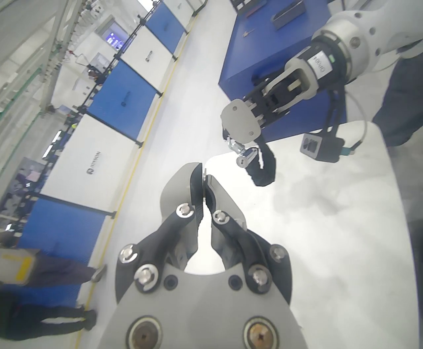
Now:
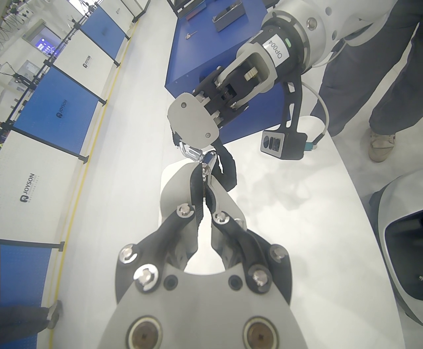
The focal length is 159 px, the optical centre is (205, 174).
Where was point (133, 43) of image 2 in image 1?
[190, 37]
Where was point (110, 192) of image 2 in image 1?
[157, 175]
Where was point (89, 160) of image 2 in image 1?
[143, 145]
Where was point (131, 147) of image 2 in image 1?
[179, 137]
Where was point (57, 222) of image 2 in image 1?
[113, 194]
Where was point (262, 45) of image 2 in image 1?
[307, 60]
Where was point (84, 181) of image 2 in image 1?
[137, 163]
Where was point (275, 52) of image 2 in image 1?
[319, 67]
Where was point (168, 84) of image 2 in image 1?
[221, 82]
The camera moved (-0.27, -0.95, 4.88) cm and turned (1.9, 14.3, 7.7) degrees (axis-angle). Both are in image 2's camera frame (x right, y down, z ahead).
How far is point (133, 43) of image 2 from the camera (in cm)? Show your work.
Same point in image 1: (190, 37)
Lens distortion: too large to triangulate
Depth by eye ≈ 428.6 cm
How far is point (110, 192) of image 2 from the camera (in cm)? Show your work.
Same point in image 1: (157, 175)
Lens distortion: small
Without the rotation = (157, 175) rotated by (-1.9, -14.3, -7.7) degrees = (110, 191)
Shift in y = 191 - 192 = -1 px, too small to triangulate
Depth by eye ≈ 207.5 cm
